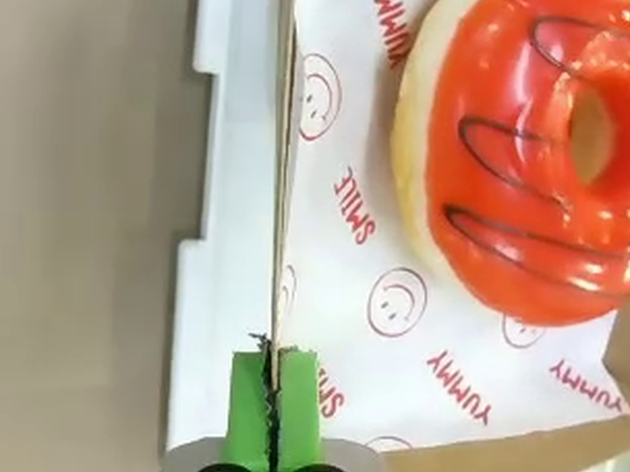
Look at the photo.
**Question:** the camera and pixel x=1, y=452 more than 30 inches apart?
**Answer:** no

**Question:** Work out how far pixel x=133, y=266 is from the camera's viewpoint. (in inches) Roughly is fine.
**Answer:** 17 inches

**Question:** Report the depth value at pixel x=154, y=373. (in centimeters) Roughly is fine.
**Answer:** 46 centimeters

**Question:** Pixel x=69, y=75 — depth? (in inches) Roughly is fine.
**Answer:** 16 inches

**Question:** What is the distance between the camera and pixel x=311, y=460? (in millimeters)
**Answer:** 116 millimeters

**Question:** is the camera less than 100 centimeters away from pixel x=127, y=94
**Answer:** yes

